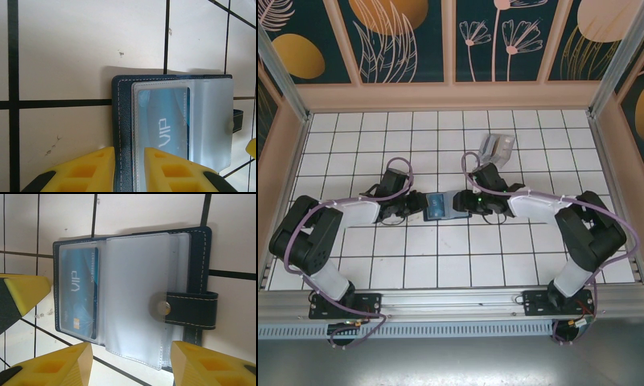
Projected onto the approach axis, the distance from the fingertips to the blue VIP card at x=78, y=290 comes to 7.3 cm.
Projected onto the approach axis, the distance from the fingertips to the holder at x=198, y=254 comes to 3.4 cm.
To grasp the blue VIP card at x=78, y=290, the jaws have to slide left.
